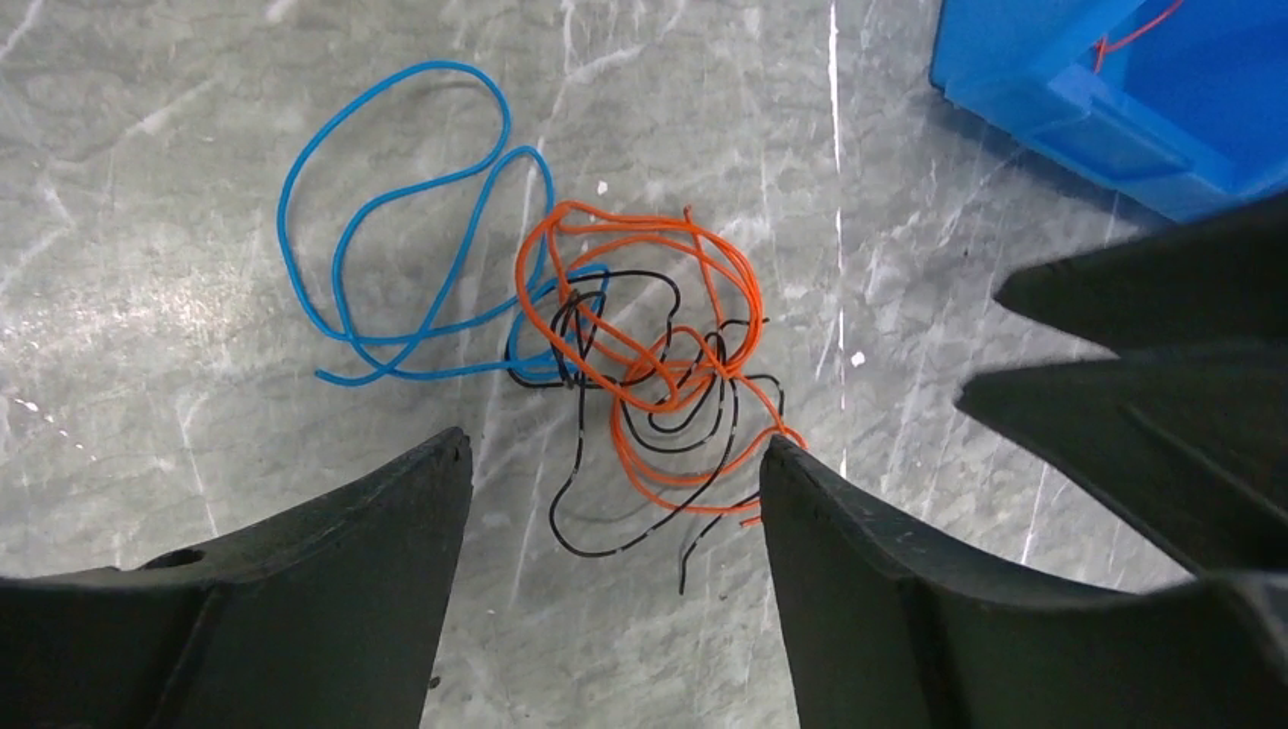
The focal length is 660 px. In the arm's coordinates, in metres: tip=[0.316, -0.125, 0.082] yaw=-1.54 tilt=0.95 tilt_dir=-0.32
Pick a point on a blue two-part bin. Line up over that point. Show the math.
Blue two-part bin: at (1165, 125)
Spot straight below the gripper: (528, 418)
Error right in the picture ≈ 0.239 m
Error up in the picture ≈ 0.116 m
Picture right, in the arm's axes = (cos(yaw), sin(yaw)) = (cos(-1.54), sin(-1.54)) = (0.031, -1.000)
Picture up, in the arm's axes = (-sin(yaw), cos(yaw)) = (1.000, 0.031)
Move = error right · picture right + error up · picture up = 0.239 · (0.031, -1.000) + 0.116 · (1.000, 0.031) = (0.123, -0.235) m
New position = tip + move = (0.316, -0.125) + (0.123, -0.235) = (0.439, -0.360) m
Length of the move = √(0.123² + (-0.235)²) = 0.265 m
Lined up already (within 0.02 m)? 0.265 ≥ 0.02, so no
